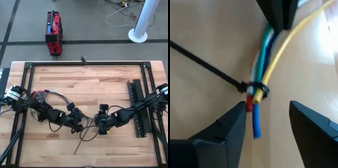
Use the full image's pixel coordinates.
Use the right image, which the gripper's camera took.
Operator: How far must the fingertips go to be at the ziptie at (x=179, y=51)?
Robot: Measured at the fingertips, my distance to the ziptie at (x=179, y=51) is 8.5 cm.
